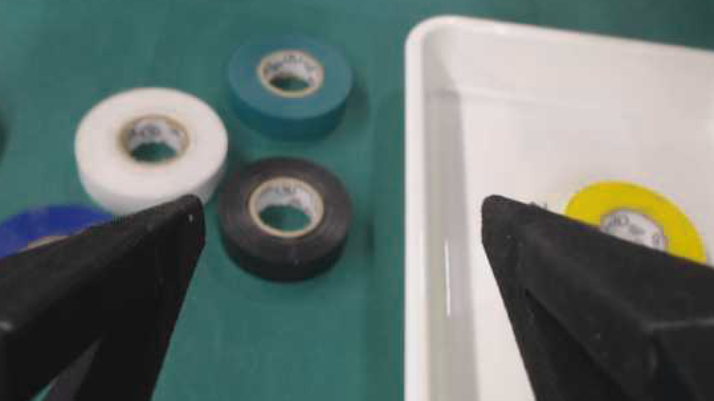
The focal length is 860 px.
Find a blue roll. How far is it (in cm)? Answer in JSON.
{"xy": [289, 80], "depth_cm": 49.2}
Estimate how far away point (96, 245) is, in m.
0.118
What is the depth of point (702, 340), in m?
0.083
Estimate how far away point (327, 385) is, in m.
0.380
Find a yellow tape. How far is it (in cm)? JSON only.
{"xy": [603, 205], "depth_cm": 45.1}
